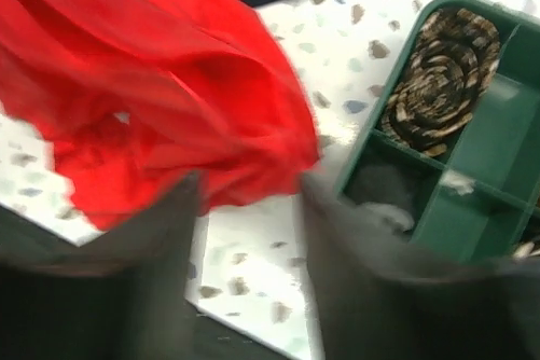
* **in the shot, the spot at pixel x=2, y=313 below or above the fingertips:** below
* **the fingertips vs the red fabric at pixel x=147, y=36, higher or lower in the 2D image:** lower
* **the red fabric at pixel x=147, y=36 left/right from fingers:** 4 cm to the left
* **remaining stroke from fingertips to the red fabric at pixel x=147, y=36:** 7 cm
